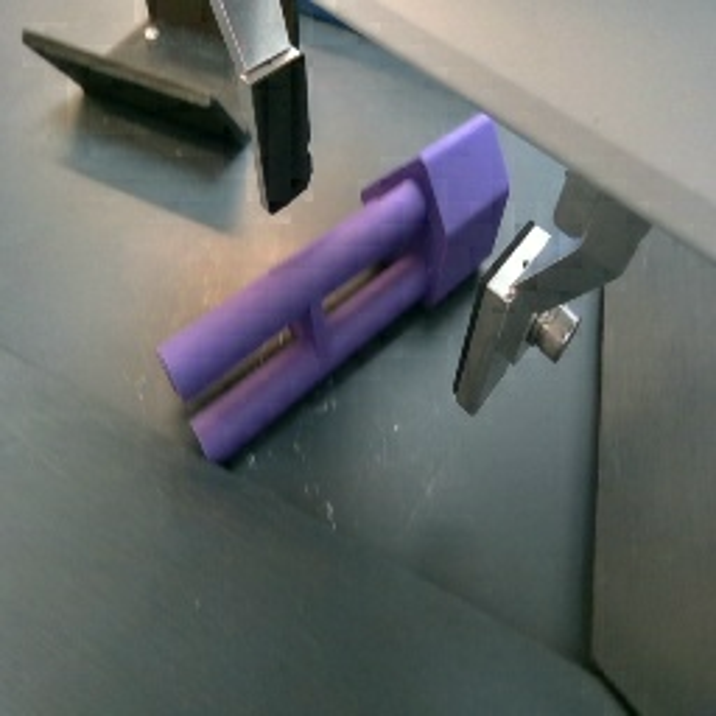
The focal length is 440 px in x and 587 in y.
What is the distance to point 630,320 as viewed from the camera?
18.8 cm

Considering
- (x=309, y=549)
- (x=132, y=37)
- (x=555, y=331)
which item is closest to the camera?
(x=555, y=331)

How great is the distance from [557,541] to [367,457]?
2.87 inches

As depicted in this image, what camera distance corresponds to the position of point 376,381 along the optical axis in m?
0.187

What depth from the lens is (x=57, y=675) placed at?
0.249 ft

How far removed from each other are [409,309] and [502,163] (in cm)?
6.2

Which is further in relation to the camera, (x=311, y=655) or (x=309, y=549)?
(x=309, y=549)

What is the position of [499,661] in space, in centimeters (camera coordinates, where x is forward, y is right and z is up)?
(11.9, 4.1, -6.3)

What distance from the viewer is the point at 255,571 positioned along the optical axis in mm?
115

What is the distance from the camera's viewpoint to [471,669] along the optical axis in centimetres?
11.2

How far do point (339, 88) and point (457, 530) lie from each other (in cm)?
23.5

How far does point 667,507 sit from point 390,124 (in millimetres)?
217

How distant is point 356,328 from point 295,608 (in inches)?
3.63

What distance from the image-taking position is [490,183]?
0.185 metres

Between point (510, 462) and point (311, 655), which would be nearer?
point (311, 655)

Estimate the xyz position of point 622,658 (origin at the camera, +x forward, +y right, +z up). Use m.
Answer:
(0.126, 0.080, -0.066)

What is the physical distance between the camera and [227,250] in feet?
0.720

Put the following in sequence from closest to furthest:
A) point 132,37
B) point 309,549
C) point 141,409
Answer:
point 309,549 → point 141,409 → point 132,37

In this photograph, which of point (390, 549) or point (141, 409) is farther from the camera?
point (141, 409)

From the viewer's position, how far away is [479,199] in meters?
0.182

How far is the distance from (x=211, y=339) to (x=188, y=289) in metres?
0.075

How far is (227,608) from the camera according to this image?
0.334ft

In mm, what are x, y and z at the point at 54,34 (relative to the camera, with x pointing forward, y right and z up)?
(313, -214, 176)
